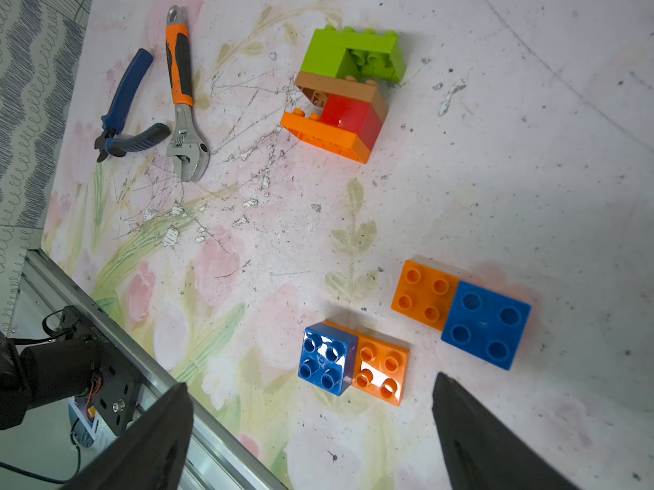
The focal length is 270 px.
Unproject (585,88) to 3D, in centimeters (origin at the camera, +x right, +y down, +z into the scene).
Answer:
(13.8, -7.8, 15.4)

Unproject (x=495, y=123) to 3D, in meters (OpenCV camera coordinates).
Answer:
(0.101, -0.068, 0.171)

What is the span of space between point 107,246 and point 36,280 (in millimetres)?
228

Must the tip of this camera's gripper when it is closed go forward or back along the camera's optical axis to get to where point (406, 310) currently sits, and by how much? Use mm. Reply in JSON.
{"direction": "forward", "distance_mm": 78}

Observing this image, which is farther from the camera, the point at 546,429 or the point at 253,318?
the point at 253,318

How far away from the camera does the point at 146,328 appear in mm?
305

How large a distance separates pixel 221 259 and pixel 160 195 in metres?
0.123

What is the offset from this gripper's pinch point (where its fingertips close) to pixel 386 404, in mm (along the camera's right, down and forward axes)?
(45, 51, 94)

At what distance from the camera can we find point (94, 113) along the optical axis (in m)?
0.396

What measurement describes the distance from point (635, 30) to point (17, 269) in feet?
2.625

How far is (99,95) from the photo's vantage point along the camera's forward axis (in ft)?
1.283

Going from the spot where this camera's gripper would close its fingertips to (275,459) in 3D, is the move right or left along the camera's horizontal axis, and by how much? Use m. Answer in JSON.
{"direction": "left", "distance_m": 0.037}

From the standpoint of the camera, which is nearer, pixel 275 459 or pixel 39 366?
pixel 275 459

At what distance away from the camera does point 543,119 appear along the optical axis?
16.1cm

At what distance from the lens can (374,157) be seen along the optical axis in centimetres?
20.2

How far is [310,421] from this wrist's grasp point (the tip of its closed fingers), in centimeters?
13.9

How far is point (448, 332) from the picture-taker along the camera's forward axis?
0.150m

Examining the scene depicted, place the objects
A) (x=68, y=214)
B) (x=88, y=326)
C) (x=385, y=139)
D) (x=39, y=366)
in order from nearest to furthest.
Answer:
(x=385, y=139) < (x=39, y=366) < (x=88, y=326) < (x=68, y=214)

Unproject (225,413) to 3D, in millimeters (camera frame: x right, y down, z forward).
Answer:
(-93, 143, 247)

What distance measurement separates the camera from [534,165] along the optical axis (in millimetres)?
162

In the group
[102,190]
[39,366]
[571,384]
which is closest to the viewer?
[571,384]

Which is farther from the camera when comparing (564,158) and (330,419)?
(330,419)

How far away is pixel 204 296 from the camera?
26.8 cm

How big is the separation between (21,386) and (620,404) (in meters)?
0.467

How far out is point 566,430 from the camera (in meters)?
0.150

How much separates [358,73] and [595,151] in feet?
0.483
